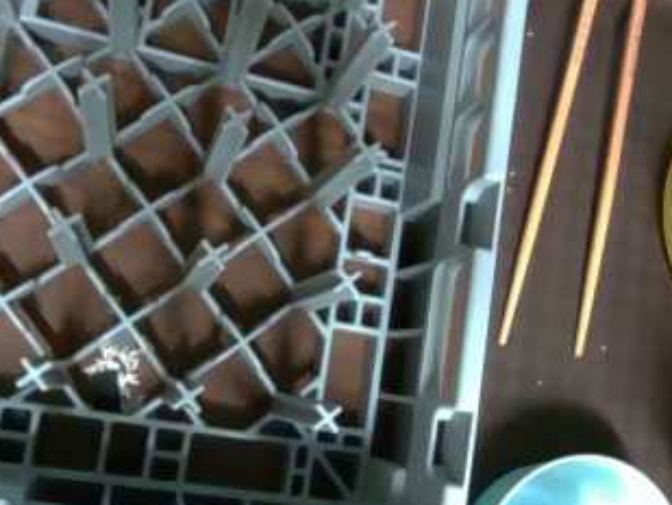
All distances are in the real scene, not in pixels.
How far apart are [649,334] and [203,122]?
28.2 centimetres

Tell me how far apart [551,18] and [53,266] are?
1.027 ft

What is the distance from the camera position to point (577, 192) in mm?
415

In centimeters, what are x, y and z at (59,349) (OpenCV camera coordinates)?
(-12.8, 4.5, 32.5)

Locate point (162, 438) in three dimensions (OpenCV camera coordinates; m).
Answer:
(-0.080, 0.086, 0.321)

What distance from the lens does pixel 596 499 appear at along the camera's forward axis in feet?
1.18

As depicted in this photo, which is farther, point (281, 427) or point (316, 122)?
point (316, 122)

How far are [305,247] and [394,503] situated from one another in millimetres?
133

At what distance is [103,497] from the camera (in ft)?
0.98

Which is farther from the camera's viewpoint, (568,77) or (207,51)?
(568,77)

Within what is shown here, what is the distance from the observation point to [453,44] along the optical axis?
0.35 m

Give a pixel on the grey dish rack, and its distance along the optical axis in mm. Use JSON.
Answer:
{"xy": [72, 129], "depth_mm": 342}

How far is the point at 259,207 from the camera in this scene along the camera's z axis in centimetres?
35.9

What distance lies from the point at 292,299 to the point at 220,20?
0.14 m

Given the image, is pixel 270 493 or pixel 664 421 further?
pixel 664 421

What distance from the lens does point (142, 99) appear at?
351mm

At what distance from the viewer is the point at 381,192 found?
37.8cm

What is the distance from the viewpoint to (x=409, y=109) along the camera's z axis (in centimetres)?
38.1
